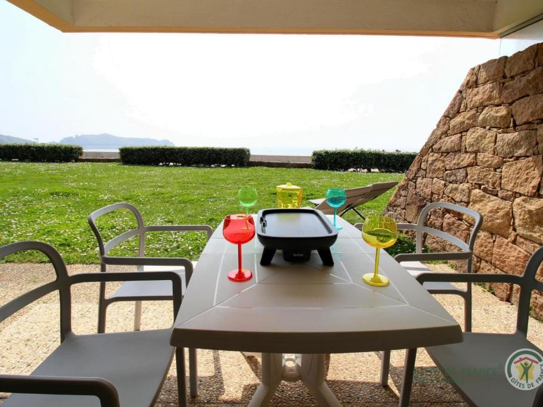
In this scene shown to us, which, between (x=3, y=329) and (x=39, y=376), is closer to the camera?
(x=39, y=376)

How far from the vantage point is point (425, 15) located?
9.72 feet

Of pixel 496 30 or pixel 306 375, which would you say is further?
pixel 496 30

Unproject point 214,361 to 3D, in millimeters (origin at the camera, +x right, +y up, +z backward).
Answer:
(-332, -916, -1805)

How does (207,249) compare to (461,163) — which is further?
(461,163)

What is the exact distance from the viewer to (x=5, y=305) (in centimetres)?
107

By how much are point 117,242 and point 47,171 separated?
954cm

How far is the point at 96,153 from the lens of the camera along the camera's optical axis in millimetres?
14297

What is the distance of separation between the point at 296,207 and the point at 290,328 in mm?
1086

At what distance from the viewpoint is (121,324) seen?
7.05 feet

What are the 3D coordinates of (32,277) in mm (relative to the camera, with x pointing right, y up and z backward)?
(-2209, -690, -2834)

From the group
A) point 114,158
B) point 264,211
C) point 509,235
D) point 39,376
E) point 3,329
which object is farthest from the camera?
point 114,158

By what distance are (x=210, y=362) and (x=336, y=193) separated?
1207 millimetres

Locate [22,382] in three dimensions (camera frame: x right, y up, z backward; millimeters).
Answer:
(-550, -395, -677)

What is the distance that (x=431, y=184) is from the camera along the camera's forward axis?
3688mm

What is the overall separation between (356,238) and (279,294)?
2.41 ft

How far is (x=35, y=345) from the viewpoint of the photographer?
189 centimetres

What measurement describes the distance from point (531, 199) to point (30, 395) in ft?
10.4

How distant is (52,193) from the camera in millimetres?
6410

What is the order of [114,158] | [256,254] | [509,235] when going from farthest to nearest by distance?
[114,158] → [509,235] → [256,254]

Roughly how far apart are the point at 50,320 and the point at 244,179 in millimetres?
6193

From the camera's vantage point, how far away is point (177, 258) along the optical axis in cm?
145

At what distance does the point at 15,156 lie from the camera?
11.7 meters
